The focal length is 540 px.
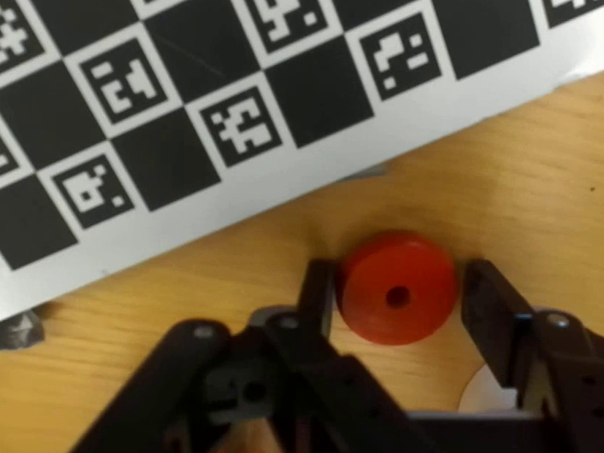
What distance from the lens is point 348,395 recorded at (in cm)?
9.2

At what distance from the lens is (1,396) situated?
0.180 meters

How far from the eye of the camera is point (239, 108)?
0.410 feet

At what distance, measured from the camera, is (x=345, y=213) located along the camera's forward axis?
15.9cm

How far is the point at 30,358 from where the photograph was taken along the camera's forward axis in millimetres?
174

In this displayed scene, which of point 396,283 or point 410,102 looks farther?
point 396,283

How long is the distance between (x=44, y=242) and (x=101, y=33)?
5.4 centimetres

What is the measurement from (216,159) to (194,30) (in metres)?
0.030

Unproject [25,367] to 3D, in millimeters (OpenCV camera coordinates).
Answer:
(-90, 46, 176)

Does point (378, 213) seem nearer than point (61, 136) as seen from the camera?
No

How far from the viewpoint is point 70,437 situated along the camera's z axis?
0.620 ft

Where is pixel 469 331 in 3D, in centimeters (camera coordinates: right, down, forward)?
(5.1, 3.2, 16.4)

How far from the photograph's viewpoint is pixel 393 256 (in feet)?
0.508

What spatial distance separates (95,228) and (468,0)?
0.339ft

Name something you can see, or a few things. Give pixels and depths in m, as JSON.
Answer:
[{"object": "dark clip", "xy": [14, 331], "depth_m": 0.161}, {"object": "orange token", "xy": [397, 289], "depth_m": 0.164}]

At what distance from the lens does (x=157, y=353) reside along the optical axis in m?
0.112

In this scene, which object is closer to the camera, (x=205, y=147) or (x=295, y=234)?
(x=205, y=147)

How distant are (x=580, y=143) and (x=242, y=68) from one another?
10.0 centimetres
